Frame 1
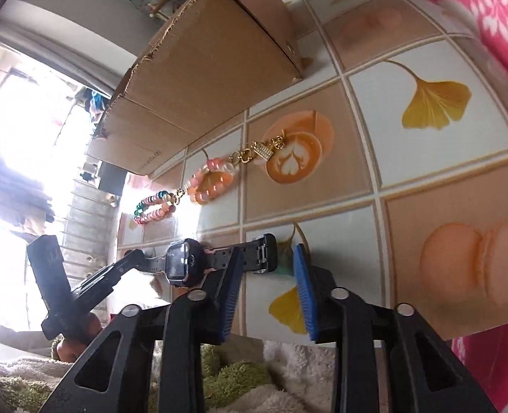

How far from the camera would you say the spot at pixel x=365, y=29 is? ~148 millimetres
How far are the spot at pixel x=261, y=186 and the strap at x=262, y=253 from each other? ~63 millimetres
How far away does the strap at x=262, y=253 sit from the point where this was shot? ~156 millimetres
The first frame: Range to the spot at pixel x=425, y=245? ~96 millimetres
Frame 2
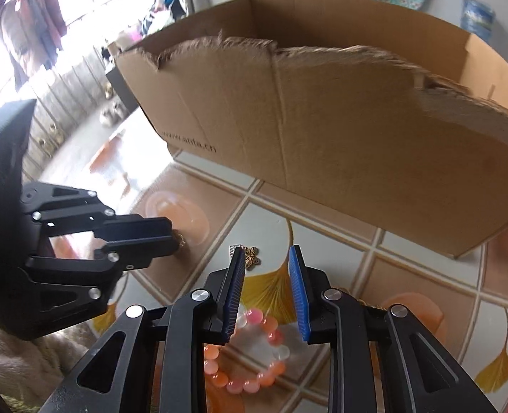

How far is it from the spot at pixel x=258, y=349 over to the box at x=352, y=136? ~121 millimetres
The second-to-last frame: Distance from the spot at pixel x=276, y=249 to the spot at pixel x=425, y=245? ~103 millimetres
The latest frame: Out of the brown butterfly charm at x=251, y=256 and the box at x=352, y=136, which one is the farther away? The brown butterfly charm
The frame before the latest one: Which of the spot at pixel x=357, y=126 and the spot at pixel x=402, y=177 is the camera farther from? The spot at pixel x=357, y=126
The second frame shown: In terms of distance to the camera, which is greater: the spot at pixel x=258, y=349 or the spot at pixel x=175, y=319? The spot at pixel x=258, y=349
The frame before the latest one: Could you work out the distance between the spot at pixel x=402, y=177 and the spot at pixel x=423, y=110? ~54 millimetres
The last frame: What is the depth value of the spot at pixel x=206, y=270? ~139 millimetres
